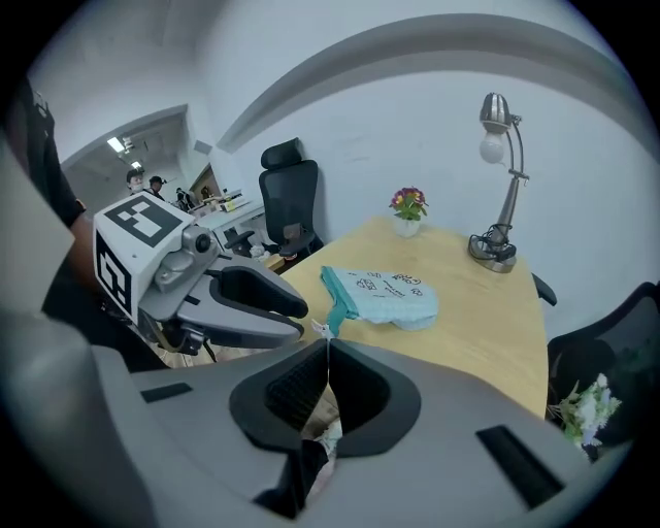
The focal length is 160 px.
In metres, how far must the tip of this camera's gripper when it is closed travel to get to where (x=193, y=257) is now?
0.13

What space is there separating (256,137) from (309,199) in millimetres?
852

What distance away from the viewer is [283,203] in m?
1.04

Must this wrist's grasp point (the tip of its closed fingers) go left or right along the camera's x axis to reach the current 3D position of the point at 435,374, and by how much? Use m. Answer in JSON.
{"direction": "right", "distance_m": 0.054}

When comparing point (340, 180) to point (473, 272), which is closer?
point (473, 272)

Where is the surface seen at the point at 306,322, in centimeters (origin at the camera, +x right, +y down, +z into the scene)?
(-4.1, 11.0, 27.6)

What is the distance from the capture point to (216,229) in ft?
3.15

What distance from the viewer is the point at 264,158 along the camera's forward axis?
3.122 feet

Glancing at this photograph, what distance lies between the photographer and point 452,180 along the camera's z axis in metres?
0.50

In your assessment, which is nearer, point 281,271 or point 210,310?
point 210,310

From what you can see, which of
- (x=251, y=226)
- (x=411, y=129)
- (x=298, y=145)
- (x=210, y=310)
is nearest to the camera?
(x=210, y=310)

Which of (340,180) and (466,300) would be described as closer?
(466,300)

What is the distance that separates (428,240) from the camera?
0.45 metres

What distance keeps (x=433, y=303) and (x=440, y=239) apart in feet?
1.14

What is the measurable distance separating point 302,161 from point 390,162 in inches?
21.59

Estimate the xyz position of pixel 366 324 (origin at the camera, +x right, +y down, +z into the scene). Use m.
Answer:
(0.066, 0.107, 0.256)

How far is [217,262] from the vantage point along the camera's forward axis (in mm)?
142

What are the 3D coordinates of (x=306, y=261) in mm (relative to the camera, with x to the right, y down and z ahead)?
(-62, -4, 436)

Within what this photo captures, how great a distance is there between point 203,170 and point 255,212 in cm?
235.0

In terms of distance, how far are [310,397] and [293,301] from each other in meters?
0.09

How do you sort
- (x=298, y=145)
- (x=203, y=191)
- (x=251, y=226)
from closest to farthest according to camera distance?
1. (x=298, y=145)
2. (x=251, y=226)
3. (x=203, y=191)

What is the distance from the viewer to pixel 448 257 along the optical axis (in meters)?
0.37

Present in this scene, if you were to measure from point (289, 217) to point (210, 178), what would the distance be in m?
2.71

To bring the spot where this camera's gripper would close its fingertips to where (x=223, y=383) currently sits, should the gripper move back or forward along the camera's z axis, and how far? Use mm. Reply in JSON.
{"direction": "back", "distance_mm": 63}

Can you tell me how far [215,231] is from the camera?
3.138 feet

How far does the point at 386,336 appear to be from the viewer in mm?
232

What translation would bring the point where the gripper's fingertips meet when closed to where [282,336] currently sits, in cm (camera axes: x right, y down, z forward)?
(-3.1, 0.7, 1.0)
